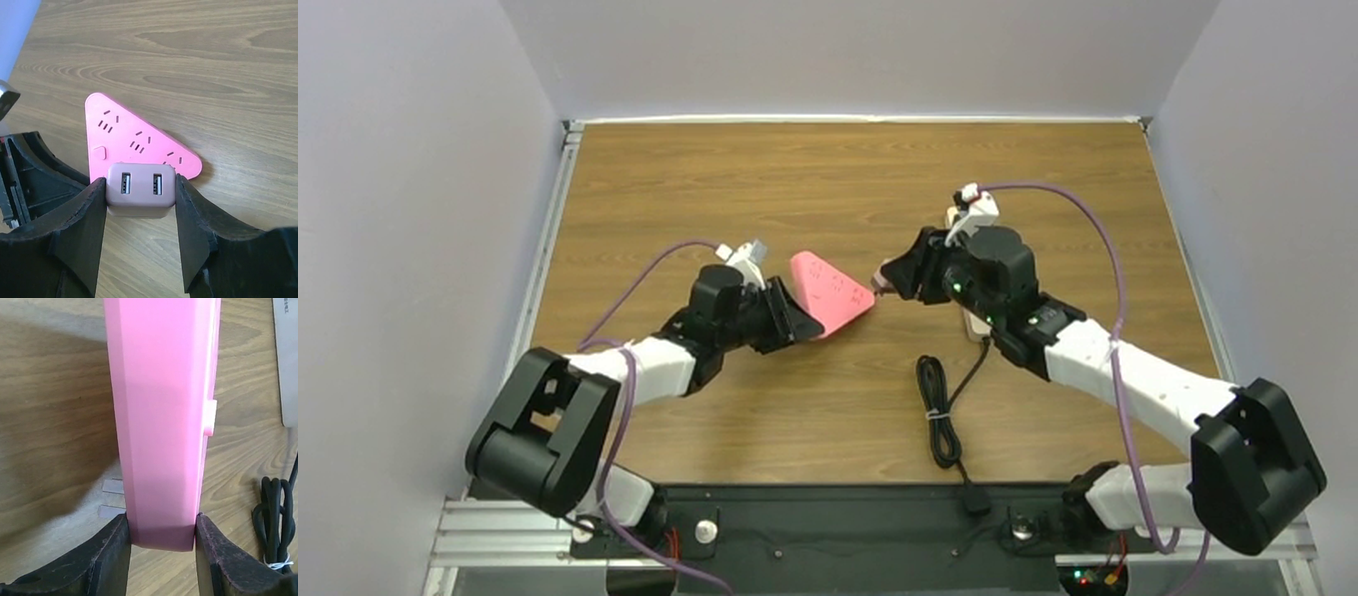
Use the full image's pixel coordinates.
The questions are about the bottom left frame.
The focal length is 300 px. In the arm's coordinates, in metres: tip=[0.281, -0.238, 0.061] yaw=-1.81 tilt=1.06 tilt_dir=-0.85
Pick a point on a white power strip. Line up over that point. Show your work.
White power strip: at (296, 389)
Spot straight below the gripper: (163, 520)
Offset right in the picture ≈ 0.224 m
Offset up in the picture ≈ 0.103 m
Picture right, in the arm's axes = (cos(yaw), sin(yaw)) = (cos(-1.81), sin(-1.81)) = (-0.237, -0.972)
Picture up, in the arm's axes = (-sin(yaw), cos(yaw)) = (0.972, -0.237)
Move = offset right * picture right + offset up * picture up = 0.224 * (-0.237, -0.972) + 0.103 * (0.972, -0.237) = (0.047, -0.242) m
Target = tip + move = (0.281, -0.238) + (0.047, -0.242) = (0.328, -0.480) m
Length of the move = sqrt(0.047^2 + (-0.242)^2) = 0.247 m
Lined up before moving (within 0.02 m)? 0.247 >= 0.02, so no
